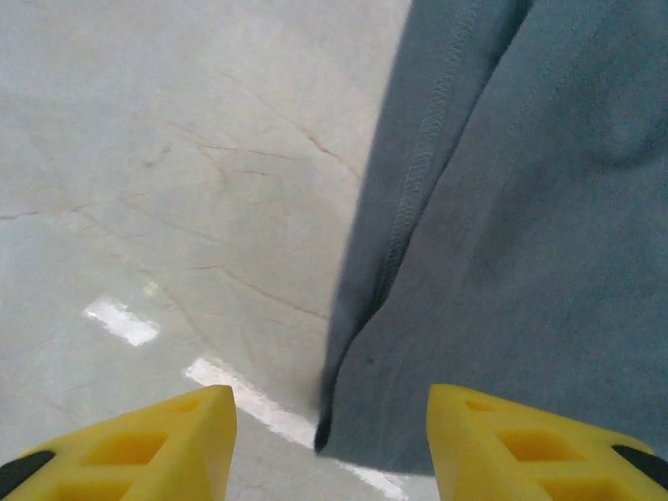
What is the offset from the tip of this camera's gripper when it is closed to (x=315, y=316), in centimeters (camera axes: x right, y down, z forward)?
(-0.5, -1.3, 5.1)

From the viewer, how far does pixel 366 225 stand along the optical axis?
14.1cm

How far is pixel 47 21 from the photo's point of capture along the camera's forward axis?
0.118 meters

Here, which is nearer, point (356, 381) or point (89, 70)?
point (89, 70)

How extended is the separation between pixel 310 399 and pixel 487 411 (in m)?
0.085

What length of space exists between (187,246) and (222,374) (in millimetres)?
46

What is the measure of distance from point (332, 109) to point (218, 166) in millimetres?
41

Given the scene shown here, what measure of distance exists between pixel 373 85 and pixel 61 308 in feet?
0.409

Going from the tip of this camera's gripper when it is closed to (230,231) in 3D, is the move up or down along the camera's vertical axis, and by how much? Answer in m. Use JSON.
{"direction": "up", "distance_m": 0.042}

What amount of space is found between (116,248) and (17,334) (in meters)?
0.042

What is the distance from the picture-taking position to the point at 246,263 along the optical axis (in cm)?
13.7

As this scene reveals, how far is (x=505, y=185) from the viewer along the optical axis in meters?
0.146

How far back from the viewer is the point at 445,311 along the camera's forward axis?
15.0 cm

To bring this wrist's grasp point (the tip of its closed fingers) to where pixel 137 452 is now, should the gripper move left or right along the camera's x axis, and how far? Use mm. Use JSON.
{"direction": "left", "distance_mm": 35}

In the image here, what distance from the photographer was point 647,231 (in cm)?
15.3

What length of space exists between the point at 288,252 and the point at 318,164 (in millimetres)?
31

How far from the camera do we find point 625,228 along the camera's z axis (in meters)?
0.153

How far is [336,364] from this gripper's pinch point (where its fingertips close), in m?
0.055

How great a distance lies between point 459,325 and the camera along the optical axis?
0.151 metres

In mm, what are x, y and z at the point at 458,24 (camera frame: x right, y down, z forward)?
(43, -76, 135)

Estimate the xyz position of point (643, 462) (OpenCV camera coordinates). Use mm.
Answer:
(46, 31, 59)

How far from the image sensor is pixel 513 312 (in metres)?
0.153

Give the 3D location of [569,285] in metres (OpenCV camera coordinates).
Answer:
(0.091, 0.013, 0.154)

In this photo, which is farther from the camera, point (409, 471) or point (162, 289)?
point (409, 471)
